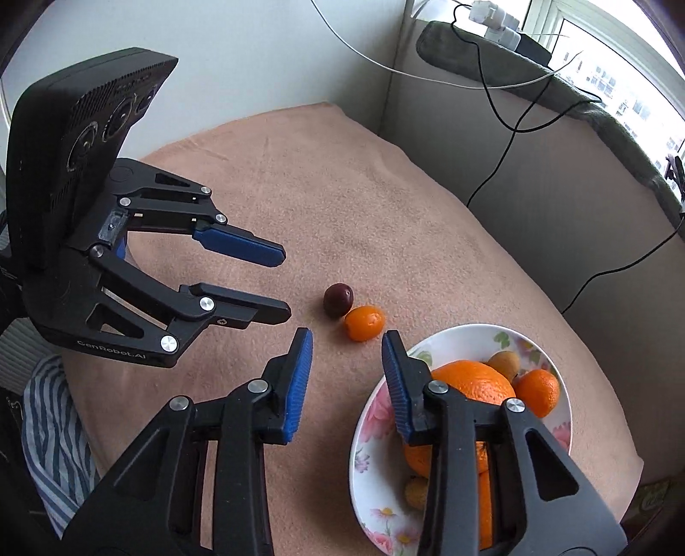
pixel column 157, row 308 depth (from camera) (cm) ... 9
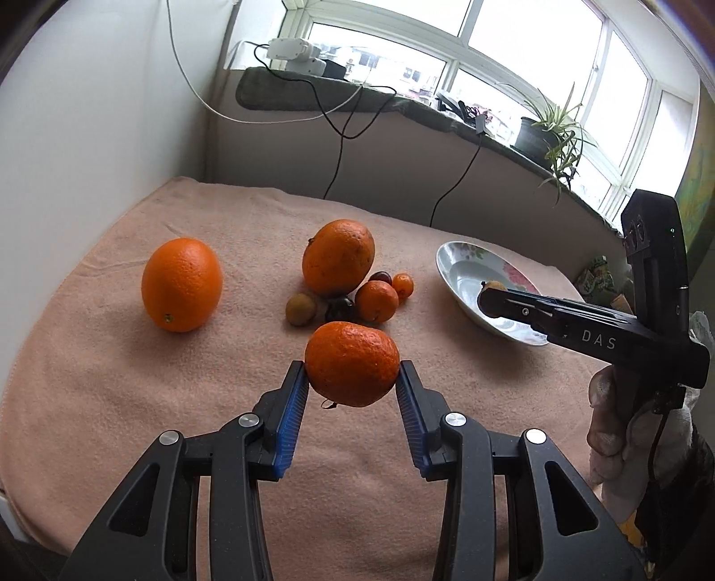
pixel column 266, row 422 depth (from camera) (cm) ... 8
